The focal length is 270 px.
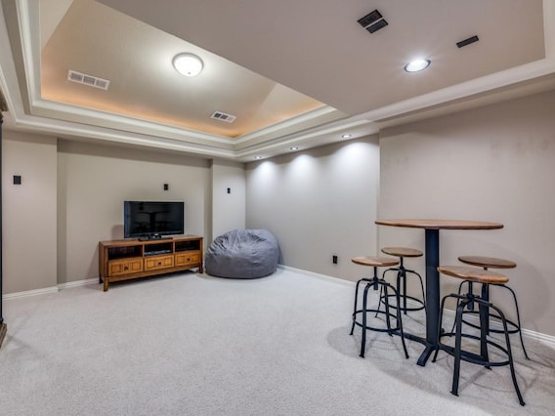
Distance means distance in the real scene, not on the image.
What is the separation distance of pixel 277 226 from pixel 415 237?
8.66ft

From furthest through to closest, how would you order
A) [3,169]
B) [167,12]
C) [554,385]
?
[3,169]
[554,385]
[167,12]

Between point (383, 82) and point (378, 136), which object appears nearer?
point (383, 82)

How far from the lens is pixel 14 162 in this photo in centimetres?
358

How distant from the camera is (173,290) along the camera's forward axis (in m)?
3.97

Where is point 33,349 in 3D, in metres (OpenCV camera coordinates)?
(-2.09, 1.21, 2.32)

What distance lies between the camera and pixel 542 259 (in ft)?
8.33

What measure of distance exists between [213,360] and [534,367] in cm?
251

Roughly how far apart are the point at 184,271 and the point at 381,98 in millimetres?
4289

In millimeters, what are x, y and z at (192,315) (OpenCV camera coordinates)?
(-962, 1215, 3056)

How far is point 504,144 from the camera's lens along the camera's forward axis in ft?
9.01

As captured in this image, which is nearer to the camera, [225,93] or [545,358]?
[545,358]

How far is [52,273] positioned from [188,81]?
10.9 feet

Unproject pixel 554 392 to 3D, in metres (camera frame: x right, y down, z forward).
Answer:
(1.86, 1.24, 1.84)

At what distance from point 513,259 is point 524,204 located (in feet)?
1.78

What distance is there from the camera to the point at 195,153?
5180 mm

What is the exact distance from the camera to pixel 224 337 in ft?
8.41

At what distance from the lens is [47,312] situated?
3098mm

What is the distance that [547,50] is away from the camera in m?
2.03

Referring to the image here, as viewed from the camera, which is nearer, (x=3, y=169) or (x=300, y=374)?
(x=300, y=374)

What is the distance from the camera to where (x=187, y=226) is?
215 inches

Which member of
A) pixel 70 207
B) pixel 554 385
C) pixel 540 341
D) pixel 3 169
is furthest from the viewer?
pixel 70 207

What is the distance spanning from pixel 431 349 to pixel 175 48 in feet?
12.9
